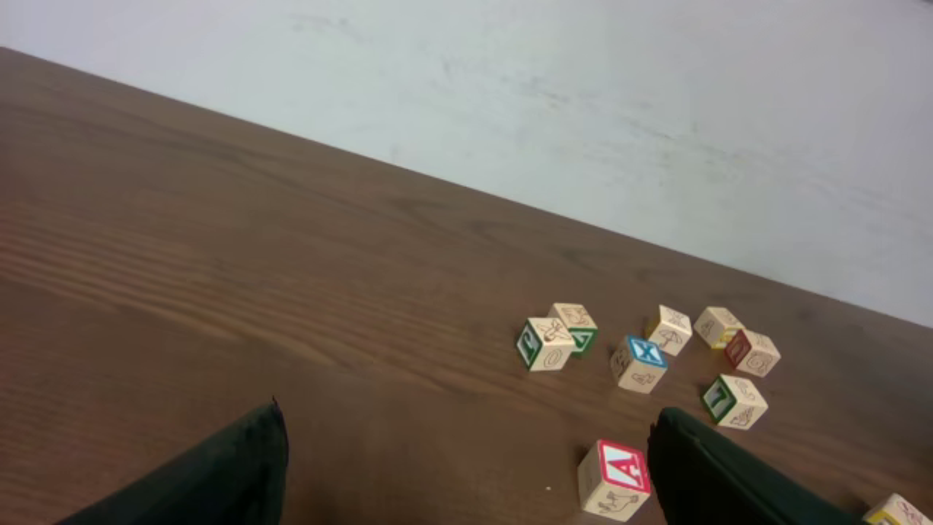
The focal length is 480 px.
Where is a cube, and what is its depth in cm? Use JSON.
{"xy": [668, 330], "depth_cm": 42.2}
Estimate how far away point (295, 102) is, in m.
0.562
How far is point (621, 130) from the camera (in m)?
0.570
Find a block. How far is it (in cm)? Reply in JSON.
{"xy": [734, 400], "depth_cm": 36.4}
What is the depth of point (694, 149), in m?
0.580
